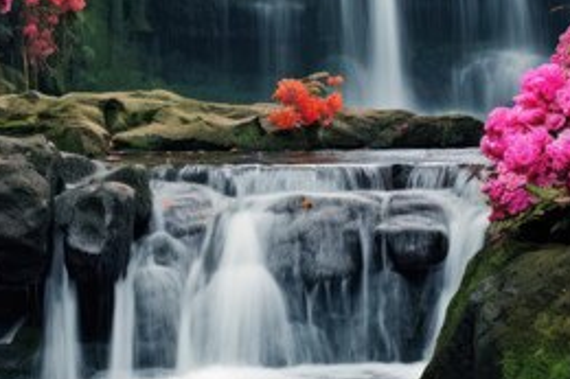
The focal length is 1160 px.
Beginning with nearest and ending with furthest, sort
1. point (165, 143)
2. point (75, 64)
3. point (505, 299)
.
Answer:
1. point (505, 299)
2. point (165, 143)
3. point (75, 64)

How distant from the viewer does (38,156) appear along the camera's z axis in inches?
332

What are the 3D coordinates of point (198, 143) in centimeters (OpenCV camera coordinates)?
(-93, -49, 1238)

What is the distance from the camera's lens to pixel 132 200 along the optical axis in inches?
302

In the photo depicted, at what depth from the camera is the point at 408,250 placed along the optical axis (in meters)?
7.64

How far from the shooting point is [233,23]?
58.6 ft

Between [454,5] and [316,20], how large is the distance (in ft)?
6.76

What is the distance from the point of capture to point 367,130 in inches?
513

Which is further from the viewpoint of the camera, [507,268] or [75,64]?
[75,64]

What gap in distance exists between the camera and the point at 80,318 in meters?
7.52

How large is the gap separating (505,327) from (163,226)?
11.2 ft

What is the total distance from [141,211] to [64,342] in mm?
1072

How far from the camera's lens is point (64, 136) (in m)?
11.3

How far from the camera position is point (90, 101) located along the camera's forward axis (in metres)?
12.8

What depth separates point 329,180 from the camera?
898 cm

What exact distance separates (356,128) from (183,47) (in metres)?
5.80

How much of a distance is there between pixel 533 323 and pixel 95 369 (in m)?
3.29

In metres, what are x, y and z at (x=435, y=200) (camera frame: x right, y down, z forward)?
(1.03, 0.07, 8.09)

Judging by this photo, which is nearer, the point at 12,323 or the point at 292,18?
the point at 12,323

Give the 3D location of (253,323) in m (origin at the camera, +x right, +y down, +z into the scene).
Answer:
(-0.21, 0.87, 7.64)

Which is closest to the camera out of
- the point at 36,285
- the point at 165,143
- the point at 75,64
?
the point at 36,285

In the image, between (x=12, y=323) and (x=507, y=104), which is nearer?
(x=12, y=323)

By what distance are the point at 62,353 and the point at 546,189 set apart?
3441 mm
